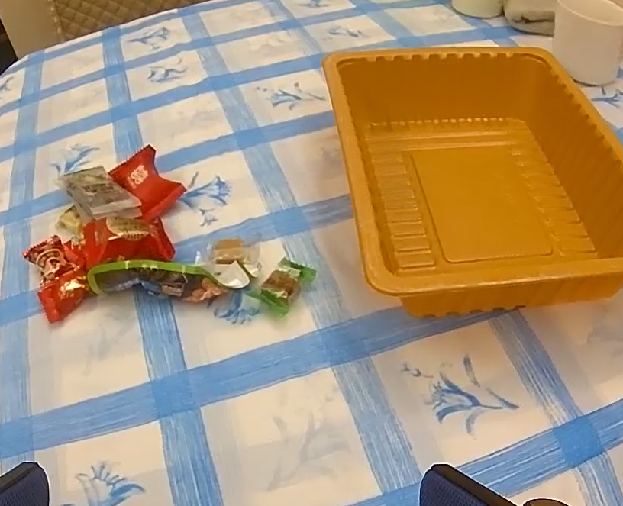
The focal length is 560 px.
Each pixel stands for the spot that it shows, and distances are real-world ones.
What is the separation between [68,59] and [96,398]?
1.777 feet

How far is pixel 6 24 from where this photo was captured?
1370 mm

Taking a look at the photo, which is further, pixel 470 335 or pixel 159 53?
pixel 159 53

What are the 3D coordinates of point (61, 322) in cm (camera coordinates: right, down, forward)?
(-18.3, 4.8, 38.9)

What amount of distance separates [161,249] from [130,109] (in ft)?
0.796

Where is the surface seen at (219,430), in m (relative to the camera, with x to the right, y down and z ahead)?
(-0.054, 0.105, 0.324)

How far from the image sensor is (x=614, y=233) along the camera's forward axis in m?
0.378

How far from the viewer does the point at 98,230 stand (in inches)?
15.98

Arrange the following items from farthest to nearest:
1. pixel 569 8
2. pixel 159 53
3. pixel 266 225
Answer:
pixel 159 53
pixel 569 8
pixel 266 225

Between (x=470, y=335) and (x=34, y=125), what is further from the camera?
(x=34, y=125)

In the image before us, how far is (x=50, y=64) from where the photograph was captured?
0.697 meters

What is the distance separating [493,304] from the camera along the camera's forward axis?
14.12 inches

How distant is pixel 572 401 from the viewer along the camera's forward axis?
12.67 inches

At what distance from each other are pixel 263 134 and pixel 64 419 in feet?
1.017

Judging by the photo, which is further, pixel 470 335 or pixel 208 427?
pixel 470 335

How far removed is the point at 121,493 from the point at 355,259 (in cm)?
22.5

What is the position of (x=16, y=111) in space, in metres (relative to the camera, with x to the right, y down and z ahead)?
(-0.353, -0.186, 0.622)

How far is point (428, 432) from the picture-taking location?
0.315m

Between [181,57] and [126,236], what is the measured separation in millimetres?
339

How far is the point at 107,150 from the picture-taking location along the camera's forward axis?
0.532 m

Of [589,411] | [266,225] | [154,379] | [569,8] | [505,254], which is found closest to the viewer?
[589,411]

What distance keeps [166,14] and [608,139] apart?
0.621 meters

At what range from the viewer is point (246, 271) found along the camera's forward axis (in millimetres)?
386
